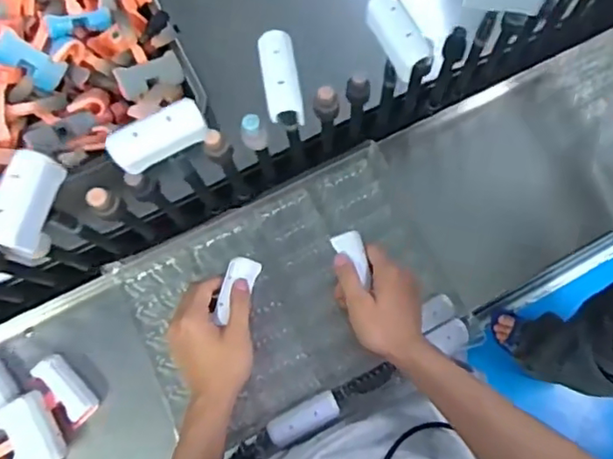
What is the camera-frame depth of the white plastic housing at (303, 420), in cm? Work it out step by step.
Opposite edges: (270, 440), (337, 402)
Actual size across the view ≈ 8.2 cm
Size in pixels = √((337 − 270)² + (440 − 402)²) = 77 px
Focal length ≈ 580 px
Depth = focal length × actual size ÷ size in pixels = 580 × 8.2 ÷ 77 = 61.8 cm
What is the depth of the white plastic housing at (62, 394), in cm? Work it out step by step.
Opposite edges: (42, 359), (91, 417)
Actual size across the view ≈ 8.2 cm
Size in pixels = √((91 − 42)² + (417 − 359)²) = 76 px
Depth = focal length × actual size ÷ size in pixels = 580 × 8.2 ÷ 76 = 62.6 cm
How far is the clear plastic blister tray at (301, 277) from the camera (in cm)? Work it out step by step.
Opposite edges: (157, 379), (428, 249)
Actual size across the view ≈ 35.0 cm
Size in pixels = √((428 − 157)² + (379 − 249)²) = 301 px
Depth = focal length × actual size ÷ size in pixels = 580 × 35.0 ÷ 301 = 67.4 cm
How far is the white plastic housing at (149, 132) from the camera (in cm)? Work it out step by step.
Opposite edges: (112, 161), (202, 114)
Actual size across the view ≈ 8.3 cm
Size in pixels = √((202 − 112)² + (161 − 114)²) = 102 px
Depth = focal length × actual size ÷ size in pixels = 580 × 8.3 ÷ 102 = 47.2 cm
